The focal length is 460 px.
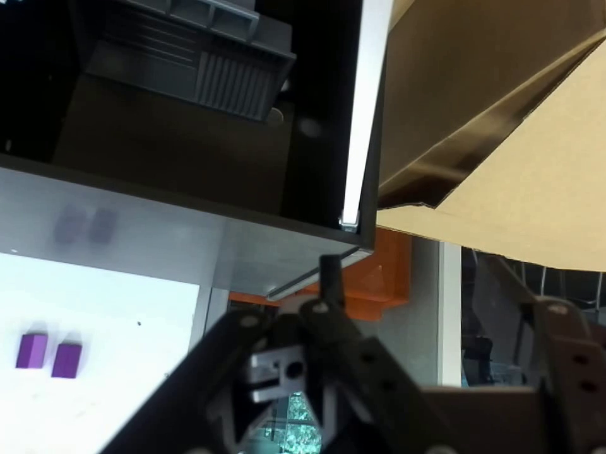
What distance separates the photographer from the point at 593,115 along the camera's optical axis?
0.48m

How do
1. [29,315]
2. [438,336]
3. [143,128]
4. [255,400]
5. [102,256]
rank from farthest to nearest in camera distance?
1. [438,336]
2. [29,315]
3. [143,128]
4. [102,256]
5. [255,400]

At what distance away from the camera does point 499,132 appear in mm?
566

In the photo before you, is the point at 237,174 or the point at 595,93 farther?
the point at 237,174

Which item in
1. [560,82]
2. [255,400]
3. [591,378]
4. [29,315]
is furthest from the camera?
[29,315]

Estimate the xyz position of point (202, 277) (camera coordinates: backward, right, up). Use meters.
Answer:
(-0.652, -0.138, -0.070)

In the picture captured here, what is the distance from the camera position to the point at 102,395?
2.329ft

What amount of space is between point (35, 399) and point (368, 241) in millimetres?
573

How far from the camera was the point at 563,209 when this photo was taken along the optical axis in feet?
2.20

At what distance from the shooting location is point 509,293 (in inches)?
5.40

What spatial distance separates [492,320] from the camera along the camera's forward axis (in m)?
0.15

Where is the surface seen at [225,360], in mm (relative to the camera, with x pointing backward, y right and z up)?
(-102, -17, -29)

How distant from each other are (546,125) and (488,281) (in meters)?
0.43

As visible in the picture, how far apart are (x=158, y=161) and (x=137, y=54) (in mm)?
140

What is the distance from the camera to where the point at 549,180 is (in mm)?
602

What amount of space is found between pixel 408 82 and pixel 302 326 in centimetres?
70.6

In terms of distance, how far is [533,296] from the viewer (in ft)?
0.43

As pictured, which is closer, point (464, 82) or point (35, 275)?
point (464, 82)

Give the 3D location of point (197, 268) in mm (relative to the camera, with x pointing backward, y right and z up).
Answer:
(-596, -133, -53)

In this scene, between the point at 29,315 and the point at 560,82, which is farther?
the point at 29,315

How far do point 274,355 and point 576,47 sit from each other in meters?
0.45

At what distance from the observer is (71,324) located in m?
0.71

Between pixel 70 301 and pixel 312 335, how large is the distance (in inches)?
27.53
